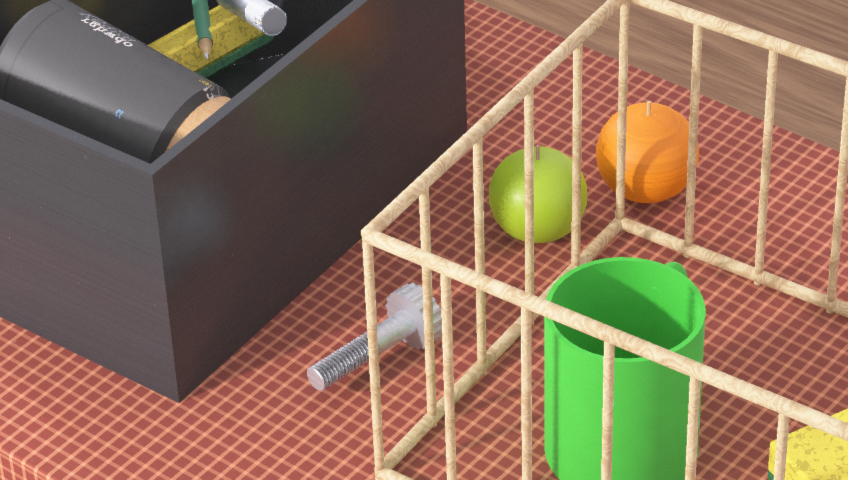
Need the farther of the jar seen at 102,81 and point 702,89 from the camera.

point 702,89

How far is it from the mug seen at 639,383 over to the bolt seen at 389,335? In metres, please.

0.19

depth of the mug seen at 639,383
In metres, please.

1.43

